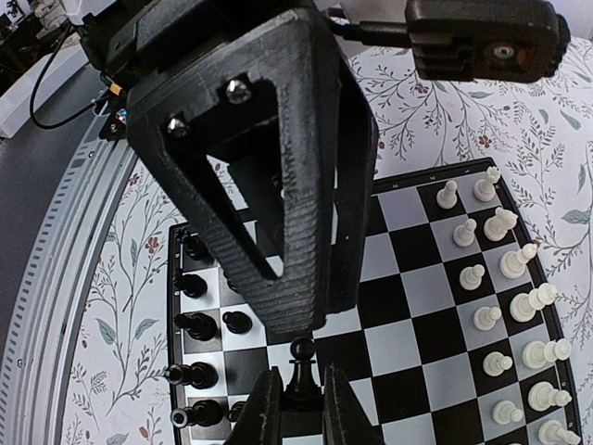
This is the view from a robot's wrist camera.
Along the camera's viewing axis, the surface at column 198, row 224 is 85 millimeters out.
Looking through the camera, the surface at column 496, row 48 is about 76 millimeters away.
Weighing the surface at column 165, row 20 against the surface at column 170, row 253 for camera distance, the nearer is the surface at column 165, row 20.
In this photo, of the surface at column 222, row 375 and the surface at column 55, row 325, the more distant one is the surface at column 55, row 325.
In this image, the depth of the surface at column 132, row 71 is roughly 83 millimeters.
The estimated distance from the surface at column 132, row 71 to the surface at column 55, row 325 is 307 millimeters.
